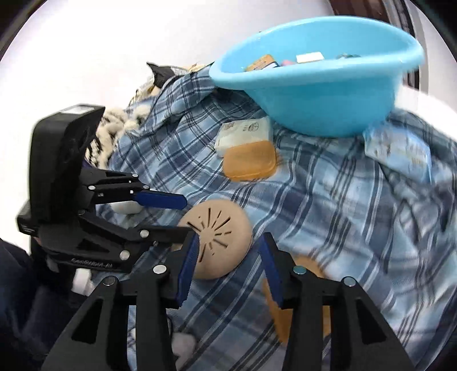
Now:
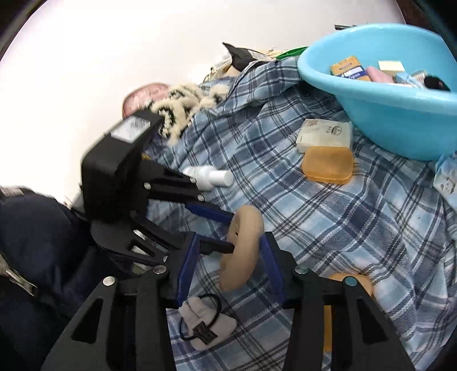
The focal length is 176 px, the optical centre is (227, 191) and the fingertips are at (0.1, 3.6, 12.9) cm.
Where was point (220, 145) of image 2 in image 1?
[145, 166]
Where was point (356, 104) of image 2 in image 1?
[270, 94]
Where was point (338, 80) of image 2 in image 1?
[249, 73]
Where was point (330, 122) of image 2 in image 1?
[246, 121]
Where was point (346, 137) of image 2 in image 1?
[264, 131]
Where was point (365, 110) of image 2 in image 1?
[281, 98]
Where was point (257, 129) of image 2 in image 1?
[177, 142]
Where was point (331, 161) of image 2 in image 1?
[252, 156]
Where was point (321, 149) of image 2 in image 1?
[240, 148]
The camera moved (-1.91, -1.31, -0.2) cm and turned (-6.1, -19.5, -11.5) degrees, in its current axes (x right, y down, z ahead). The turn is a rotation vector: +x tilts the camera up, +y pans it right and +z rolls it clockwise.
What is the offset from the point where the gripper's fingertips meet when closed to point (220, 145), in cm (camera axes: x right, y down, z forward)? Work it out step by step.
In image 1: (145, 166)
Lens distortion: small
Corrected for the turn = (145, 166) rotated by (6.1, 19.5, 11.5) degrees = (217, 140)
Parallax in y = 140 − 145 = -5 px, too small to triangulate
Estimated depth ≈ 33.3 cm
Right of the camera ≈ -1.3 cm
Down from the camera ≈ -8.9 cm
From the fingertips = (right, down, depth) − fingertips = (-1.3, -8.9, 33.3) − (0.1, 3.6, 12.9) = (-1.4, -12.5, 20.4) cm
Between the fingers? no
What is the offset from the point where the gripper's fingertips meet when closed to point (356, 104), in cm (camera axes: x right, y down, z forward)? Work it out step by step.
In image 1: (270, 94)
Lens distortion: too large to triangulate
Estimated depth ≈ 14.1 cm
Right of the camera ≈ 14.6 cm
Down from the camera ≈ -9.9 cm
From the fingertips = (right, down, depth) − fingertips = (14.6, -9.9, 14.1) − (0.1, 3.6, 12.9) = (14.5, -13.5, 1.2) cm
Between the fingers? no
